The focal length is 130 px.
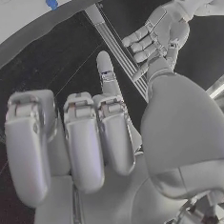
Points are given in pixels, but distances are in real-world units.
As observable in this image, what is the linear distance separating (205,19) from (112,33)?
0.787 metres

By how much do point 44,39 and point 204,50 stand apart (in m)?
1.235

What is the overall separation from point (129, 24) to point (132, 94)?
462 millimetres

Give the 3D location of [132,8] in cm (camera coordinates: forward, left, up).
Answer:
(85.7, -13.2, 64.6)

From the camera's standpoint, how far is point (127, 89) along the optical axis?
0.918 metres

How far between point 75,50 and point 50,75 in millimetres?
197

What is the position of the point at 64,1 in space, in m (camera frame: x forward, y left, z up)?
(0.272, 0.135, 0.214)

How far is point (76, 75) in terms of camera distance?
30.23 inches

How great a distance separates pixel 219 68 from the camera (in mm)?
898

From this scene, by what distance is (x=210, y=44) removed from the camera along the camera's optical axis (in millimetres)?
817

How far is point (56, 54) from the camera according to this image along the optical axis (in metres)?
0.719

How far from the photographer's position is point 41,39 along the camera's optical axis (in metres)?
0.671

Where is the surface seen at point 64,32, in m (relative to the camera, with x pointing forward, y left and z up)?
(0.735, 0.319, 0.378)

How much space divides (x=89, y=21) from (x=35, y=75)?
45.6 centimetres

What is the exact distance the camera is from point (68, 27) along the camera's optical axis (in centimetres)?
74.6

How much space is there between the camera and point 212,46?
819 millimetres

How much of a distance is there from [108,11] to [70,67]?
1.643 feet

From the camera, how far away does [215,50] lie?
0.825 m
